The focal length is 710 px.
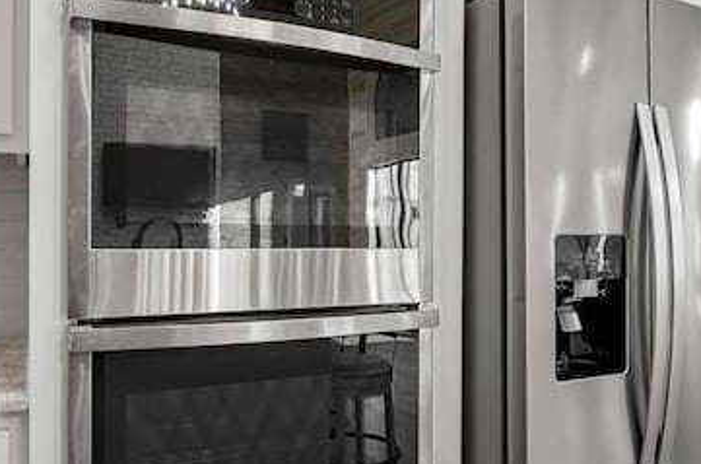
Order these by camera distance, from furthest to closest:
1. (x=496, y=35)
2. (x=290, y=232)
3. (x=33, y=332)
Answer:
(x=496, y=35) > (x=290, y=232) > (x=33, y=332)

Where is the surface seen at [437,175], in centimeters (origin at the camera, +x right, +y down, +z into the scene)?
(20, -13, 165)

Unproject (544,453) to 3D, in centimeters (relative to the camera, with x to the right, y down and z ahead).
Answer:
(44, 50, 162)

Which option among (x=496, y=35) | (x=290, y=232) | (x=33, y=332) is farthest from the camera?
(x=496, y=35)

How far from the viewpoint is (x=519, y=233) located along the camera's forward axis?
162 cm

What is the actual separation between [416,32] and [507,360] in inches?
30.5

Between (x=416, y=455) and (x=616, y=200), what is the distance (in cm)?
77

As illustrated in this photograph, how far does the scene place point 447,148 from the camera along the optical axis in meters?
1.67

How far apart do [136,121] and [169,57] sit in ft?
0.45

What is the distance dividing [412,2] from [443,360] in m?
0.82

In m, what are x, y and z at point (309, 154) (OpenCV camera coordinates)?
(-0.08, -0.16, 1.45)

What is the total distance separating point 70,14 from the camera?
47.5 inches

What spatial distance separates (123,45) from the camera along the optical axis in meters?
1.25

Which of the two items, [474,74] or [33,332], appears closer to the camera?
[33,332]

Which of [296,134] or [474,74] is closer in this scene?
[296,134]

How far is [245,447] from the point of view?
139 centimetres

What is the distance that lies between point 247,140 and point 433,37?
547mm

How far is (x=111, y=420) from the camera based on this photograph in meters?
1.25

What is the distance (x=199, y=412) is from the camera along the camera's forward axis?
1329 mm

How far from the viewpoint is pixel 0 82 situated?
1514mm

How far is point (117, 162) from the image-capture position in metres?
1.24

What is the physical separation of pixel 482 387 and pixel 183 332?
77 centimetres
